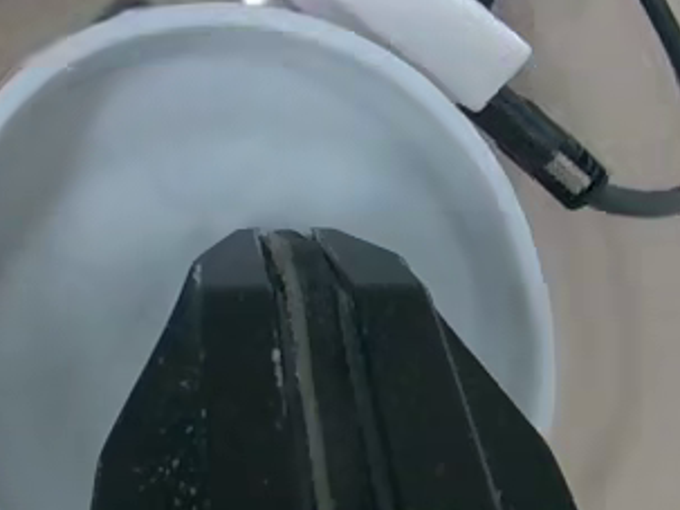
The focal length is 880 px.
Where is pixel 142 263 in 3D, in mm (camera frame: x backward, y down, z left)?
(-103, 1, 24)

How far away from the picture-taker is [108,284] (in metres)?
0.101

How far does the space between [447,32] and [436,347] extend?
90 mm

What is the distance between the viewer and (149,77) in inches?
3.91

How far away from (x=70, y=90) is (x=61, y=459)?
1.56 inches

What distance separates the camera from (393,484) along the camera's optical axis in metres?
0.062

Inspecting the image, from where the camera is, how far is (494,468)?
66 mm

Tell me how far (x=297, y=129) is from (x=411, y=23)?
0.168 feet

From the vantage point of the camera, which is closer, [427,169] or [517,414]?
[517,414]

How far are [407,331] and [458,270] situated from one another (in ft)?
0.129

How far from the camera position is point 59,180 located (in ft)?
0.318

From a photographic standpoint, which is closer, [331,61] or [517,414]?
[517,414]

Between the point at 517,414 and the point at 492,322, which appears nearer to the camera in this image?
the point at 517,414

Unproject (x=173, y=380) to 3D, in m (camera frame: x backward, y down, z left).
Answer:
(-0.069, 0.010, 0.013)

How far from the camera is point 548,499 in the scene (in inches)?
2.60

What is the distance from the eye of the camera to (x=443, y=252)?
11.1 centimetres

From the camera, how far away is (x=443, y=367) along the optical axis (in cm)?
7.0

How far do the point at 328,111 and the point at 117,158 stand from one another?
0.026 m

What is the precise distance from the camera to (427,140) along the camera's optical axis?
0.357 feet

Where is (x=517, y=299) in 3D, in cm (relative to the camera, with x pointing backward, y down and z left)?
(-10.8, 0.5, -2.0)
